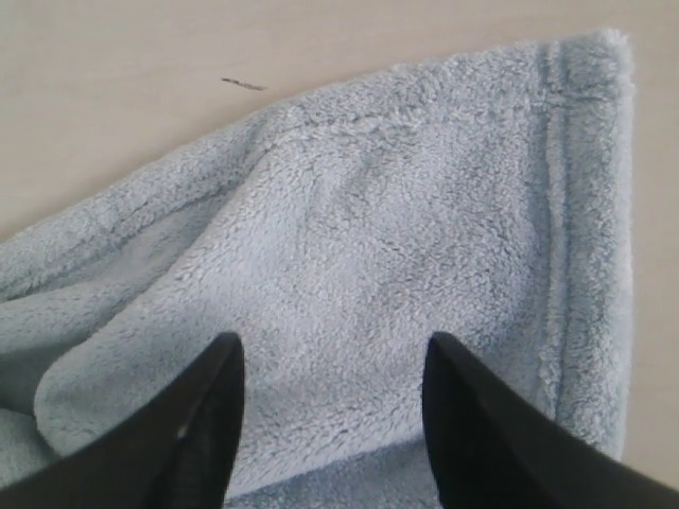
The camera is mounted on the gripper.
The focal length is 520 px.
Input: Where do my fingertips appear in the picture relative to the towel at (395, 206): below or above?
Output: below
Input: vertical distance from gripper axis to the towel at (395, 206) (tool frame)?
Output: 1.9 centimetres up
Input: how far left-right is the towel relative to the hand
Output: 2.1 centimetres right
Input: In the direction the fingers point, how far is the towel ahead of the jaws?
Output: 6.6 centimetres
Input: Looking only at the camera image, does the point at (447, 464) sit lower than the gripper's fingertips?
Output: yes
